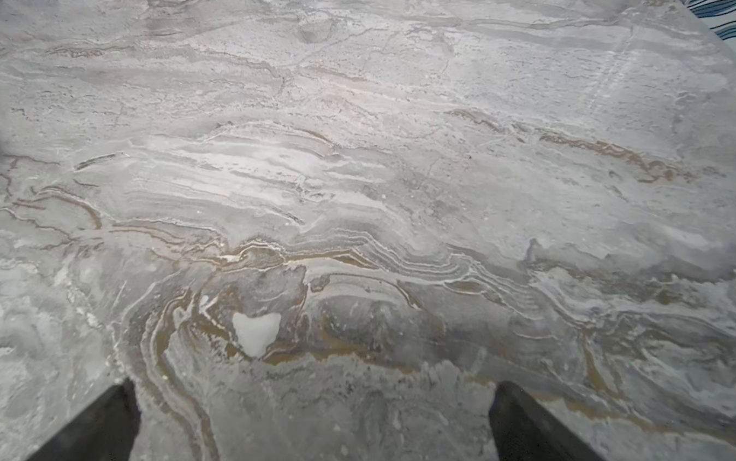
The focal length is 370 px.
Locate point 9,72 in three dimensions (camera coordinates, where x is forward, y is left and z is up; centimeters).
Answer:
(23.9, 27.9, 11.4)

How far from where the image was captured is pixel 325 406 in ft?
0.47

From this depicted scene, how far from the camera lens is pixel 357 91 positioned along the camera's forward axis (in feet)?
0.79

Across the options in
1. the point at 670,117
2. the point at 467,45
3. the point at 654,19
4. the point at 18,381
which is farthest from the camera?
the point at 654,19

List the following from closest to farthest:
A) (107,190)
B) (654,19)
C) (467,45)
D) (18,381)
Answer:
(18,381), (107,190), (467,45), (654,19)

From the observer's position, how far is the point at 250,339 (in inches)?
6.08

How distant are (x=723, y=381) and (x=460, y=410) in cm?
9.7

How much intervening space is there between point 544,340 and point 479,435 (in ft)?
0.15

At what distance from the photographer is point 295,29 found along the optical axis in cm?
27.8

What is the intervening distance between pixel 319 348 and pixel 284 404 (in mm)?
24

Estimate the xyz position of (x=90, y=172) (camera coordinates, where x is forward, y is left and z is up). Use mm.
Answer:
(193, 165, 32)

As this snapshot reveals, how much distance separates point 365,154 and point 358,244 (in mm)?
57

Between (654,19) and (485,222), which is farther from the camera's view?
(654,19)

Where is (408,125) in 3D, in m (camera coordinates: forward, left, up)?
(0.226, -0.023, 0.061)

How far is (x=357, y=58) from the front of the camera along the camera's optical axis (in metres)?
0.26

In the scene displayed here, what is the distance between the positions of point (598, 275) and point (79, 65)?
0.36 metres

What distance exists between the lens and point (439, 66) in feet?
0.84

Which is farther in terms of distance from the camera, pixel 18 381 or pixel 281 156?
pixel 281 156

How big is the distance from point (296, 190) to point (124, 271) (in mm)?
93

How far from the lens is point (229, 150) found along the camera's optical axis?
207 millimetres

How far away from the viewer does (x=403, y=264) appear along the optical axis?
0.18 metres

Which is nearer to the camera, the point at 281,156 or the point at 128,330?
the point at 128,330

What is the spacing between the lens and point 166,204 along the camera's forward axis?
0.18 metres
